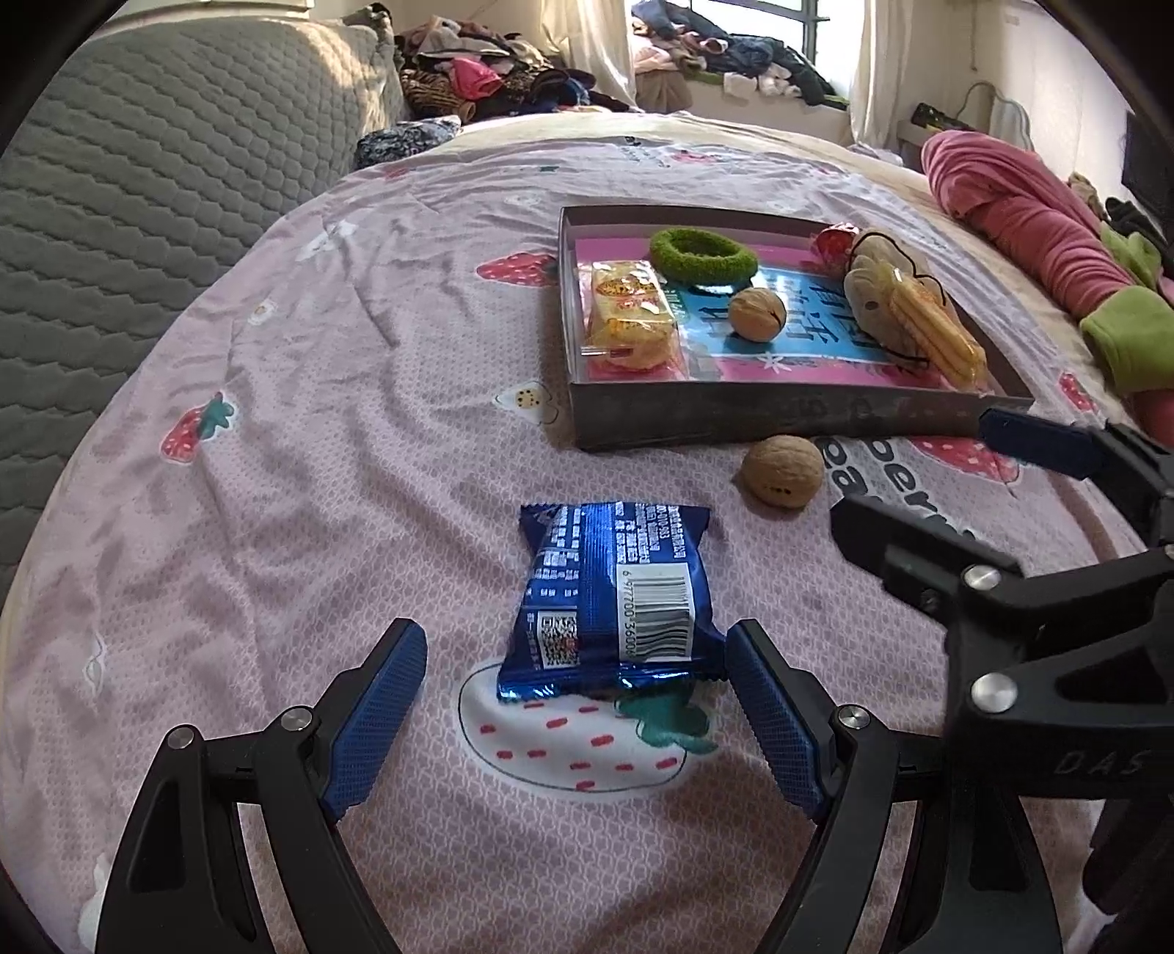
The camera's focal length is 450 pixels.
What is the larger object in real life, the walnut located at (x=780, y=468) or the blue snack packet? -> blue snack packet
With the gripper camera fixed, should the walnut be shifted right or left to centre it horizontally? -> left
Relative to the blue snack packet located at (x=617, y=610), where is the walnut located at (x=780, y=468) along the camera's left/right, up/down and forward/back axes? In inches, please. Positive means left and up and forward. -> [-3, 2, 2]
